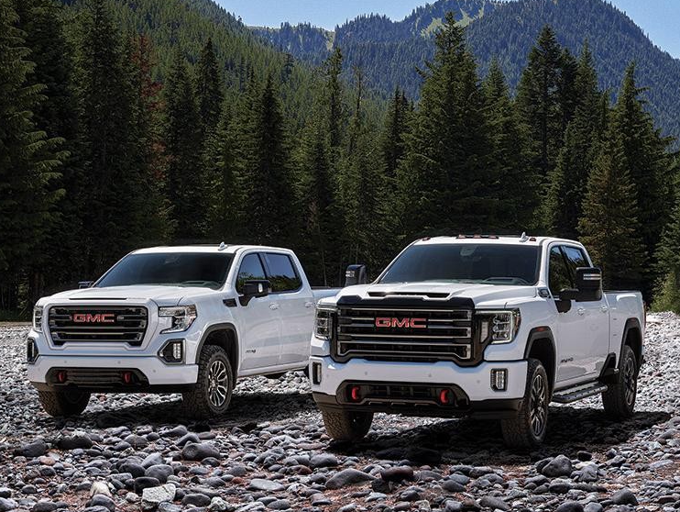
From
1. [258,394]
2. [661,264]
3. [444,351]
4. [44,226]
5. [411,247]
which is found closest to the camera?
[444,351]

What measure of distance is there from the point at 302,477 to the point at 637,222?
70.3m

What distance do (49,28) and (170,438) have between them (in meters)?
41.6

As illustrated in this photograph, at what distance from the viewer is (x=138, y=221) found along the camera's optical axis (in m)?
51.6

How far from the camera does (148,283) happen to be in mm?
12683

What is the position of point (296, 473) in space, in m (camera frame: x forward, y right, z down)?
(8.75, -0.39, 1.96)

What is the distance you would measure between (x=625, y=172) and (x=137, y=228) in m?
40.3

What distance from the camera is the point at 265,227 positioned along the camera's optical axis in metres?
67.4

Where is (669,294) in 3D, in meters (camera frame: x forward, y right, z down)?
(66.48, 22.71, 2.68)

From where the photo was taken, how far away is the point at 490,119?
59.4 m

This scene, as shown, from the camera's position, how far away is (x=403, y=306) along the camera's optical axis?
9133 mm

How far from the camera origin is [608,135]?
76.6m

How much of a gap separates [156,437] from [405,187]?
51.1 m

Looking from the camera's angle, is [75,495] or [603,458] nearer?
[75,495]

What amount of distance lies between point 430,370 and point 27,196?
108 ft

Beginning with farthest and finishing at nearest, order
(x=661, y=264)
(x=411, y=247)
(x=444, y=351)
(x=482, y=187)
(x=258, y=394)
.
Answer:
(x=661, y=264) → (x=482, y=187) → (x=258, y=394) → (x=411, y=247) → (x=444, y=351)

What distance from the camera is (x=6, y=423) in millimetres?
11336

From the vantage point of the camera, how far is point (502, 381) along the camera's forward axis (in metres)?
8.88

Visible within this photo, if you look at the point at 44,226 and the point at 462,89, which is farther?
the point at 462,89

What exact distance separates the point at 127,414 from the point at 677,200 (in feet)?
224

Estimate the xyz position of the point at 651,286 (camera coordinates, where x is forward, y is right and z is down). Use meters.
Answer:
(79.17, 25.53, 2.52)

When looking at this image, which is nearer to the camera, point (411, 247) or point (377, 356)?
point (377, 356)

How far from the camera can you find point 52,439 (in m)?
9.95
